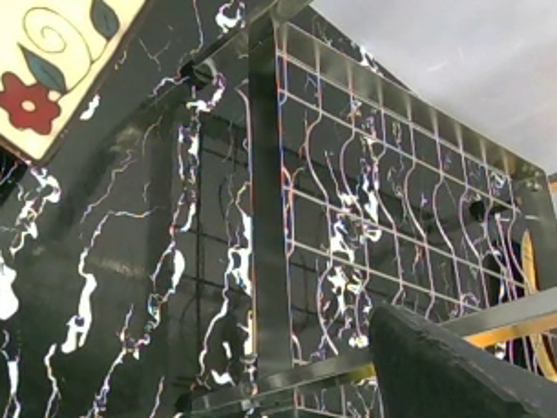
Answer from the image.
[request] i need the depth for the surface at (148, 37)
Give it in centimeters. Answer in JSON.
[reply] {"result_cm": 53.6}
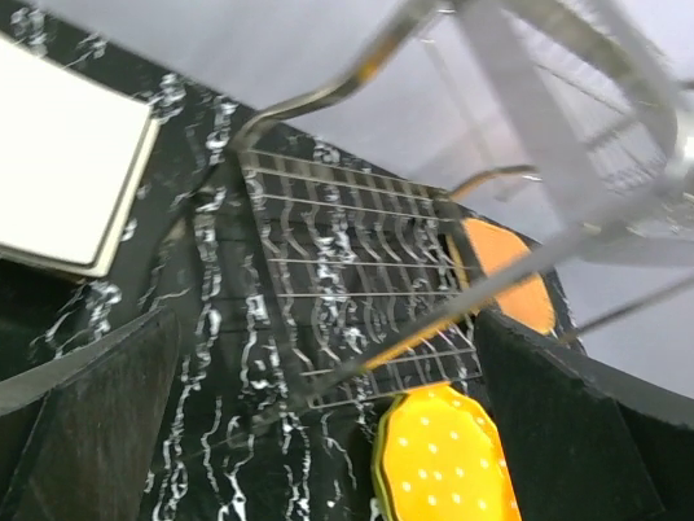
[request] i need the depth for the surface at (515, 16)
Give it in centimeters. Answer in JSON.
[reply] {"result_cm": 30.3}
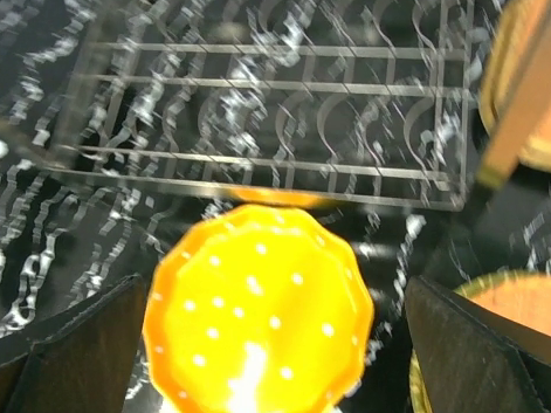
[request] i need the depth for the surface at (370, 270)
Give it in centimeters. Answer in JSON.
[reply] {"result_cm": 40.9}
